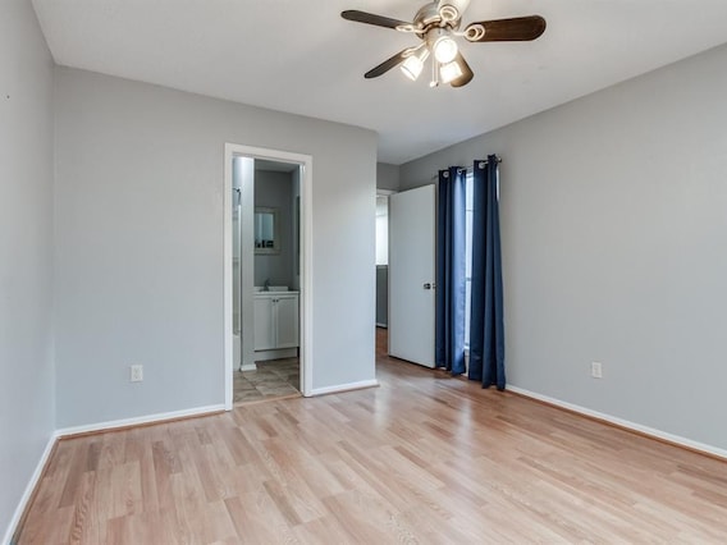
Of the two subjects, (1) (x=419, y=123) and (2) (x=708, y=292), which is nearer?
(2) (x=708, y=292)

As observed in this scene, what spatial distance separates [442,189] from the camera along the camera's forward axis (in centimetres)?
457

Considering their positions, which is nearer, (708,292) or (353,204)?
(708,292)

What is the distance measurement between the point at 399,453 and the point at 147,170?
8.74 ft

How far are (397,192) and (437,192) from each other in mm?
865

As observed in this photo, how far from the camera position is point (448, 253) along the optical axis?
14.6 ft

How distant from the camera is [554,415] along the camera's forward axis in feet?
10.7

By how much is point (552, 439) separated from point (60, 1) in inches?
152

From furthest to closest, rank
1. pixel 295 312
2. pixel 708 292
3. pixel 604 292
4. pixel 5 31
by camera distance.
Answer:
pixel 295 312
pixel 604 292
pixel 708 292
pixel 5 31

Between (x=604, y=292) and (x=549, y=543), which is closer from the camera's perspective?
(x=549, y=543)

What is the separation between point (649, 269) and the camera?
2.86 m

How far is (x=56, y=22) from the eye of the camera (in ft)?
7.58

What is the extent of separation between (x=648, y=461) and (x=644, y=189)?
1791 millimetres

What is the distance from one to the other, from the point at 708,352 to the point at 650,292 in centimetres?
49

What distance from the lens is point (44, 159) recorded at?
249 centimetres

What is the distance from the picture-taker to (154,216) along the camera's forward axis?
3.07 m

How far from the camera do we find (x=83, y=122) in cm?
287

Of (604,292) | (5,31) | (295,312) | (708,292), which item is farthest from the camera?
(295,312)

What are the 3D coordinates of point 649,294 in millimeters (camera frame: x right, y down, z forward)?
(2004, 156, 2859)

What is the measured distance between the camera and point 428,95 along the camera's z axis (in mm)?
3234

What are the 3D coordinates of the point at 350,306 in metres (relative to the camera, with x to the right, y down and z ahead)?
(-0.13, 0.32, 3.95)

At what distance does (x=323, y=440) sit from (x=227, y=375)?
1.03m

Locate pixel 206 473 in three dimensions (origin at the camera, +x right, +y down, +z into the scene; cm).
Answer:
(-88, 113, 233)
